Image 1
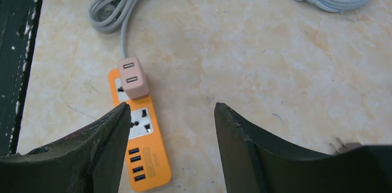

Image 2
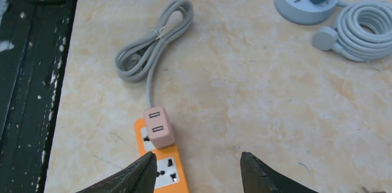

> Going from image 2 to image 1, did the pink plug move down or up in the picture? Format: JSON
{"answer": "up"}
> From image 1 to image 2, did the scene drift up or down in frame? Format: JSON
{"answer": "down"}
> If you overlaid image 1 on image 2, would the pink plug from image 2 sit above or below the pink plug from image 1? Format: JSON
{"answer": "below"}
